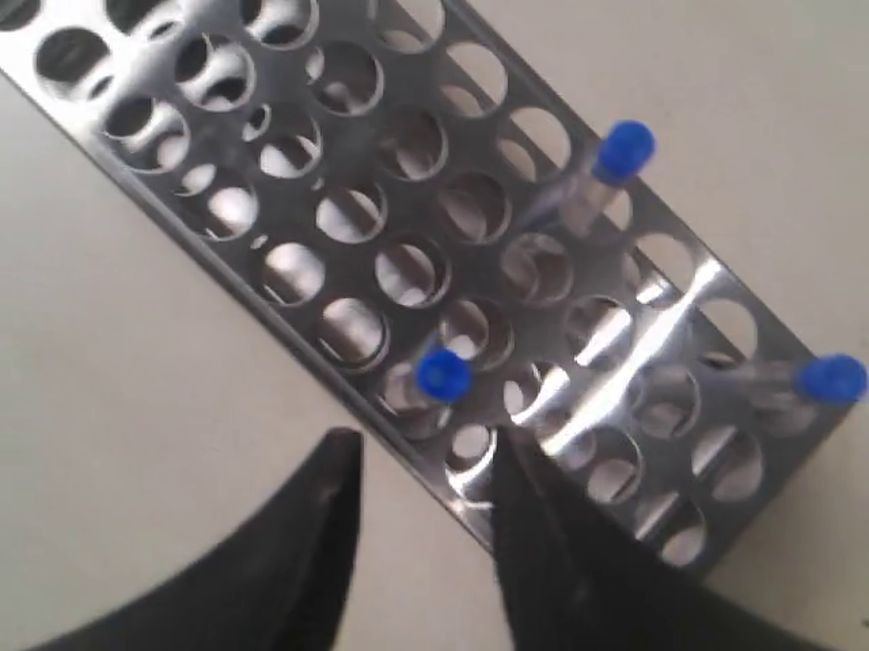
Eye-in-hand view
Could you tell me the side and height adjustment to line the gripper up with the blue cap at <444, 375>? (Unit: cm)
0.4 centimetres to the right, 0.0 centimetres up
Range to the blue cap at <444, 375>?
A: 29.4 centimetres B: 15.7 centimetres
B
